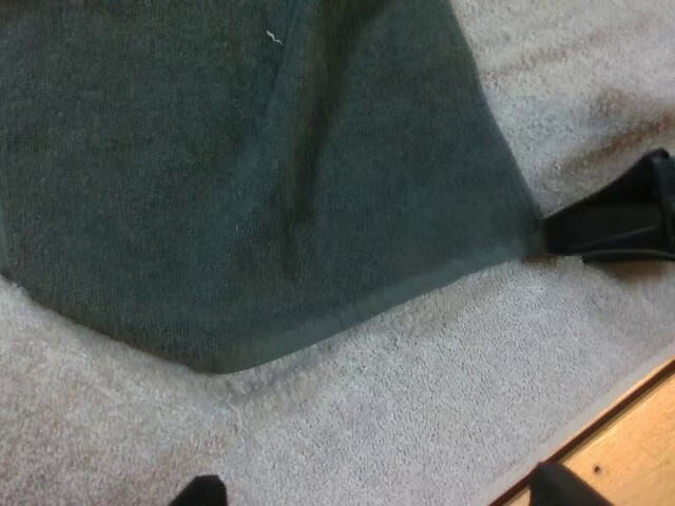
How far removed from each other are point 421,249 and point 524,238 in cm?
6.1

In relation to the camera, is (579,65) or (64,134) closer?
(64,134)

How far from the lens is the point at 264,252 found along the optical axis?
0.293 meters

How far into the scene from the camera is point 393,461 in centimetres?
29.6

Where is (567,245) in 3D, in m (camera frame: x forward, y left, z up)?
(0.328, -0.110, 0.010)

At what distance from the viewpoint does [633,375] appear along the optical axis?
13.74 inches

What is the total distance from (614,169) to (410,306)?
15.1cm

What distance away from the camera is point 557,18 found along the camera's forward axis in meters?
0.378

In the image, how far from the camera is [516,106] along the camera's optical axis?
35.6cm

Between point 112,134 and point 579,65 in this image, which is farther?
point 579,65

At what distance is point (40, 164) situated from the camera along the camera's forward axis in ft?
0.890

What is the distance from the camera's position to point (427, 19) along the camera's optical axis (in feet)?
1.143

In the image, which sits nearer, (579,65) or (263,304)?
(263,304)

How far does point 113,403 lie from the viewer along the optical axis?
26.5 cm

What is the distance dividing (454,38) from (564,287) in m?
0.148

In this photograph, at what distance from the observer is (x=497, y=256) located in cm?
33.4

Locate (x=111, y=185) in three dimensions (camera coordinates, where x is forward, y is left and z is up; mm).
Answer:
(278, 104, 34)

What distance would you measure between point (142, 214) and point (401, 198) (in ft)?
0.405

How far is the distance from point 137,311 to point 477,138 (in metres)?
0.194

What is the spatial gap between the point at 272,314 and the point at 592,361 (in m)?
0.174

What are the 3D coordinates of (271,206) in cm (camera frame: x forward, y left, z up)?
(29.8, 3.7, 2.7)
